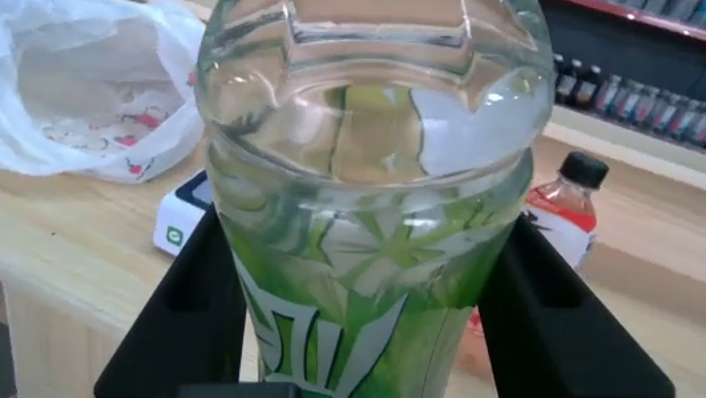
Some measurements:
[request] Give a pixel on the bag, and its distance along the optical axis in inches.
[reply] (76, 83), 27.2 inches
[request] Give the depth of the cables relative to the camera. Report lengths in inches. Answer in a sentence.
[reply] I can't spot any cables.
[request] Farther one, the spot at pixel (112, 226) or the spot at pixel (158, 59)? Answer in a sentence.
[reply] Between the spot at pixel (112, 226) and the spot at pixel (158, 59), the greater distance from the camera belongs to the spot at pixel (158, 59).
